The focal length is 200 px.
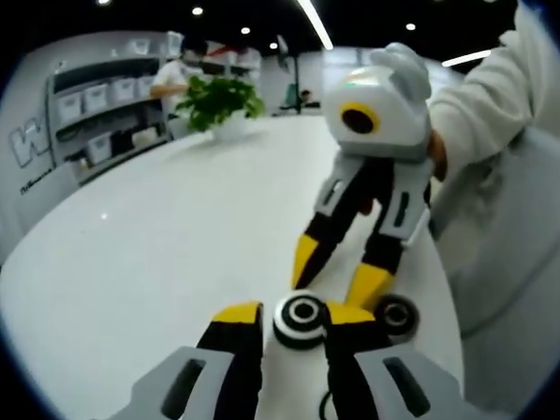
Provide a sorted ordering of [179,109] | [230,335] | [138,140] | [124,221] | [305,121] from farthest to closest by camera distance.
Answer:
1. [138,140]
2. [305,121]
3. [179,109]
4. [124,221]
5. [230,335]

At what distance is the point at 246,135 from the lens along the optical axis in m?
0.881

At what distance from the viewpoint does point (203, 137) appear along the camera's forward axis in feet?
3.382

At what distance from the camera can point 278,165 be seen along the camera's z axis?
456 mm

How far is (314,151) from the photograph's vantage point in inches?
21.64

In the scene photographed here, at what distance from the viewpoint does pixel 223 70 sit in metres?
2.818

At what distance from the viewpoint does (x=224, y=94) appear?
621 mm

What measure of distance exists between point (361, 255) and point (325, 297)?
6.6 centimetres

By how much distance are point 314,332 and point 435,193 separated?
0.266 metres

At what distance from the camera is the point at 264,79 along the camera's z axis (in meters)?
3.981

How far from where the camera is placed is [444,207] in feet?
0.691

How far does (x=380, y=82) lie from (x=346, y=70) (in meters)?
4.928

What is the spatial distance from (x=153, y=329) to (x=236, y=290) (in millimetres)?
89

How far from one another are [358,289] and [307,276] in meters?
0.051

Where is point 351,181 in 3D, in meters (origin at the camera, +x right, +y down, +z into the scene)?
(0.059, -0.023, 0.155)

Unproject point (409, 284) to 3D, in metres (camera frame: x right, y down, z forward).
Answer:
(0.121, 0.071, 0.148)

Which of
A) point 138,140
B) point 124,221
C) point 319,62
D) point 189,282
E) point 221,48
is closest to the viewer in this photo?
point 189,282

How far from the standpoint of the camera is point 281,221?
0.256 meters

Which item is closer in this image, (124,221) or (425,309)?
(425,309)

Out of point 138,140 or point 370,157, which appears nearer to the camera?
point 370,157

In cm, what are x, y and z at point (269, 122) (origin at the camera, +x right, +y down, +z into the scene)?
(-8.3, -64.3, 135.3)

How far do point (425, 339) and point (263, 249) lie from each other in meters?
0.182

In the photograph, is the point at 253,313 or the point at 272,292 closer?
the point at 253,313
